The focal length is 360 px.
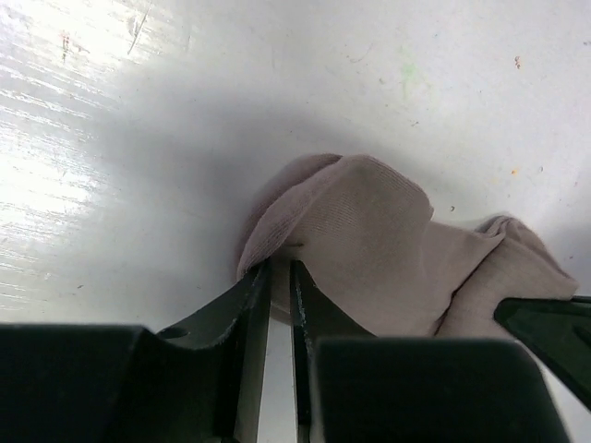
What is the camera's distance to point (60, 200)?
120 mm

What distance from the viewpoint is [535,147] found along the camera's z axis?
19.6 centimetres

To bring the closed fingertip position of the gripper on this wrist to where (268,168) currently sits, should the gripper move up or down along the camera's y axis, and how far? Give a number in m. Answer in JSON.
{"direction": "up", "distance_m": 0.040}

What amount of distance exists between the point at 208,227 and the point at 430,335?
0.473 ft

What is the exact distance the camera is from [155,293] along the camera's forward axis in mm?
143

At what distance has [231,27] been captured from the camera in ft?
0.40

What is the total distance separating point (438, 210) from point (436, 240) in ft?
0.05

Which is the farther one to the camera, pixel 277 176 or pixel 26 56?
pixel 277 176

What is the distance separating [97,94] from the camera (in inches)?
4.51

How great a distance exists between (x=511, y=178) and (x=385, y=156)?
0.282ft

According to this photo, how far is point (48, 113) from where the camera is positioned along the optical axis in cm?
11.1

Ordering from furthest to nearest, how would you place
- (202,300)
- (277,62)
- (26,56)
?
(202,300) > (277,62) > (26,56)

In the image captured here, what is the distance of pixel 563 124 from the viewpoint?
0.20 m

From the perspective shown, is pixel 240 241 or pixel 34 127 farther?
pixel 240 241

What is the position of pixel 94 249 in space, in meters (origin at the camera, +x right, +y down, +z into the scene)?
(-0.072, 0.009, 0.129)

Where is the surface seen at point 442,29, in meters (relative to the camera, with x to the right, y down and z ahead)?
(0.063, -0.082, 0.152)

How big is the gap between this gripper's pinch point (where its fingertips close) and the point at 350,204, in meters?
0.04

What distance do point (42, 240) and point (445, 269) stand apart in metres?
0.18

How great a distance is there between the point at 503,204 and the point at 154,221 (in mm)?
182

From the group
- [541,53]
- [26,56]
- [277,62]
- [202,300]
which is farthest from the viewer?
[541,53]

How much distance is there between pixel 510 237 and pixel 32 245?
21.8 centimetres

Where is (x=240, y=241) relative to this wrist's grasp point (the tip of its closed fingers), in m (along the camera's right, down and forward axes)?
(-0.016, -0.010, 0.000)

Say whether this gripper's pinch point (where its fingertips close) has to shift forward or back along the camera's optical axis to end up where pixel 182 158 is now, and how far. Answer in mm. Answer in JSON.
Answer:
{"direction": "back", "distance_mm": 19}

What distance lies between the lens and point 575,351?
0.17 m

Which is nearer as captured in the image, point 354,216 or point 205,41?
point 205,41

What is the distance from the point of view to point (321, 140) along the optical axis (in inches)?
5.83

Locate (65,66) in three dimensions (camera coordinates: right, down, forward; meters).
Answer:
(-0.070, -0.048, 0.109)
